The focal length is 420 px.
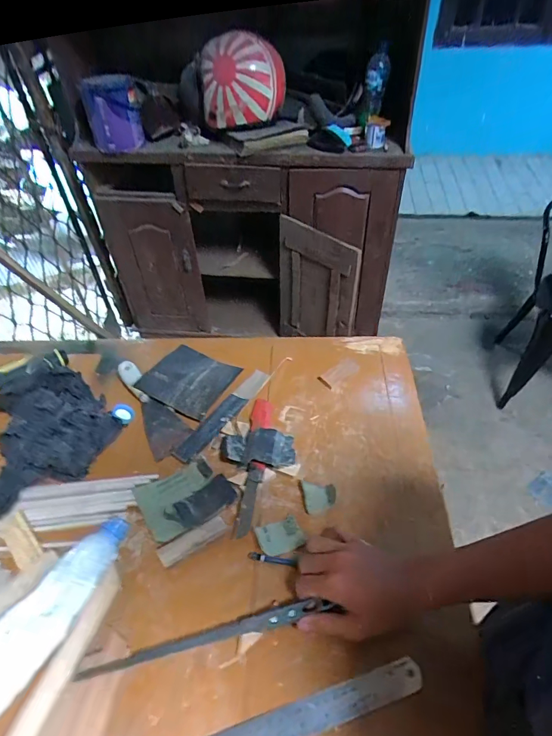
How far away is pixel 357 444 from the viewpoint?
0.624 metres

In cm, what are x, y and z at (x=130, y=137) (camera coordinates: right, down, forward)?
(-40.2, -63.5, 114.7)

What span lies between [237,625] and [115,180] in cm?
125.3

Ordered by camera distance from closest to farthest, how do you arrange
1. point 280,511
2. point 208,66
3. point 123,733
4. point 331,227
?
1. point 123,733
2. point 280,511
3. point 208,66
4. point 331,227

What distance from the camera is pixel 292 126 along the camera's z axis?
1130 millimetres

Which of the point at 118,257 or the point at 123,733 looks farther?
the point at 118,257

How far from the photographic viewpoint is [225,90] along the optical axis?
1.082 m

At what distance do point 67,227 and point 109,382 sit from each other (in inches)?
41.74

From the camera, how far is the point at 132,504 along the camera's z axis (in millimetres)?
562

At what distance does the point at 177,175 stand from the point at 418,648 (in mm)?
1221

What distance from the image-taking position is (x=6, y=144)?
1.236 metres

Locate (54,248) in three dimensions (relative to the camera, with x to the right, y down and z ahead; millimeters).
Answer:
(-782, -422, 1470)

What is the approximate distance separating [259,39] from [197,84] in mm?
235

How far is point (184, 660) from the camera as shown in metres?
0.439

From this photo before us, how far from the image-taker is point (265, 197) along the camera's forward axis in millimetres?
1221

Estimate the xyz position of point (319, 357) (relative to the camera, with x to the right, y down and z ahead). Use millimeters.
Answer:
(78, -19, 743)

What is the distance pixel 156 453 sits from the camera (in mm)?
622

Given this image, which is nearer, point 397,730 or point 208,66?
point 397,730

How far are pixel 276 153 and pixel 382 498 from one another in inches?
37.58

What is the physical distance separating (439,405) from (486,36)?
5.984ft

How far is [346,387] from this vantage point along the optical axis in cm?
70.5

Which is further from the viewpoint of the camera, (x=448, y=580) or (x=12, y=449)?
(x=12, y=449)

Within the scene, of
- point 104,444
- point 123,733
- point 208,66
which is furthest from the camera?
point 208,66
